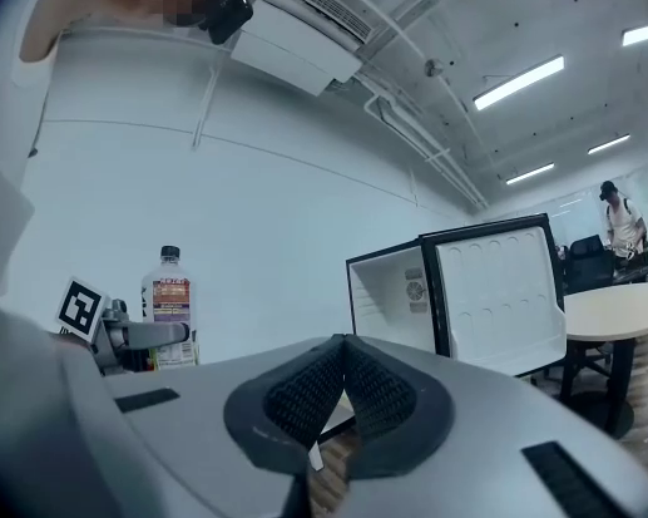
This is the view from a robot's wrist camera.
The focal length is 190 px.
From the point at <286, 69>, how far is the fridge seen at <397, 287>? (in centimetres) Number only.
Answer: 176.5
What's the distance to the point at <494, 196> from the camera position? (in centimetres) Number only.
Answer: 326.6
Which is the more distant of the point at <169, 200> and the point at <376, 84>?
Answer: point at <376, 84>
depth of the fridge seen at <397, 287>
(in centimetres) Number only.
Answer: 84.2
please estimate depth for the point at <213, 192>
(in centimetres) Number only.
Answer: 105.2
